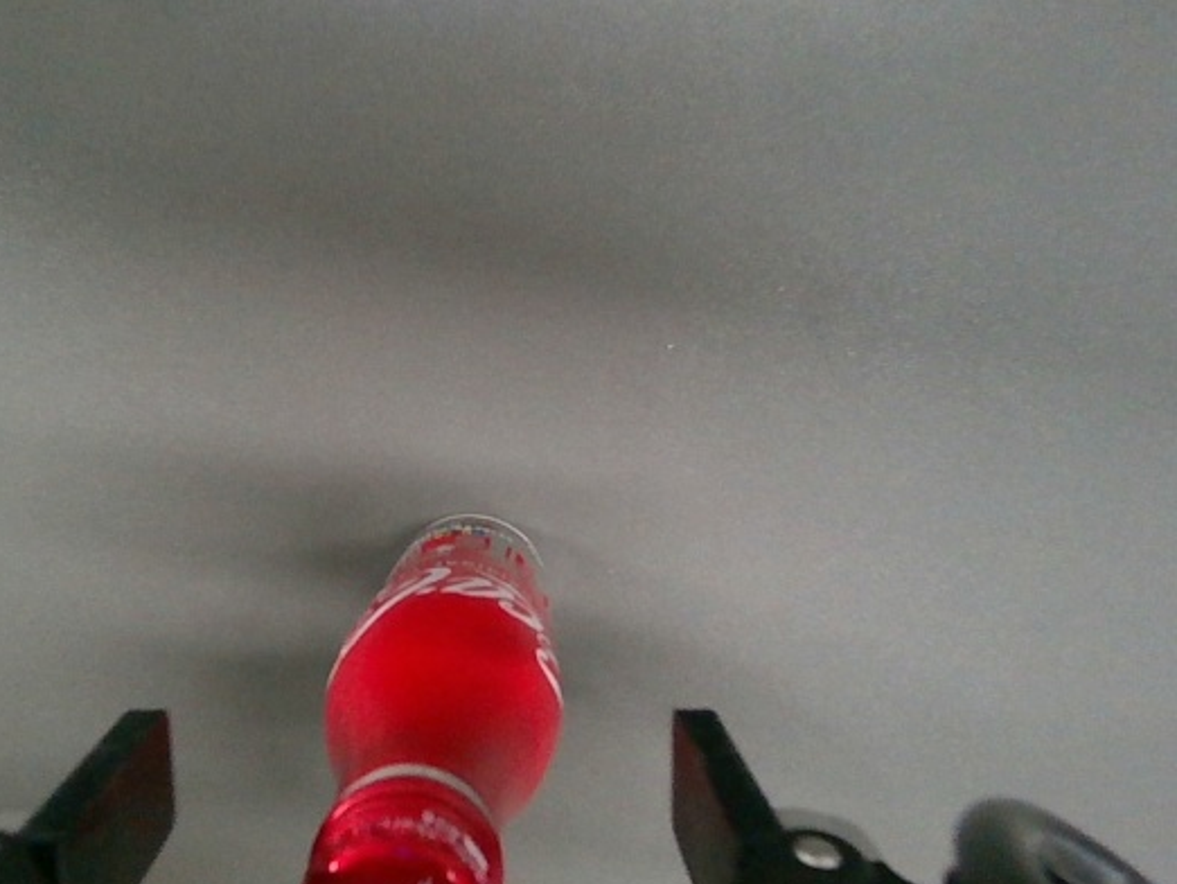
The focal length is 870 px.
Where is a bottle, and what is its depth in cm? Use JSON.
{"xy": [443, 693], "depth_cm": 15.5}
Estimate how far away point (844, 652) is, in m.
0.287
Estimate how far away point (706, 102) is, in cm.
27.7
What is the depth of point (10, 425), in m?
0.294
